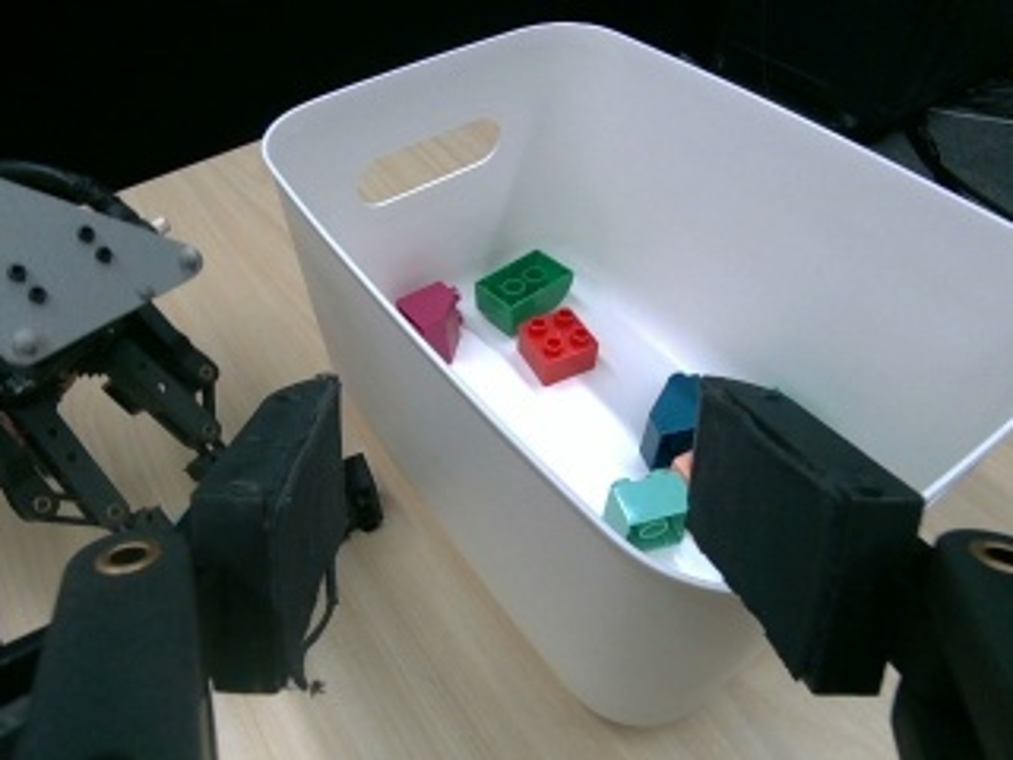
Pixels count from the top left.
Compared to 2 cm, is the red block at 558,346 wider?
A. Yes
B. No
Answer: A
Before I go further, how long is the green block at 520,292?
A. 5.4 cm
B. 3.1 cm
Answer: A
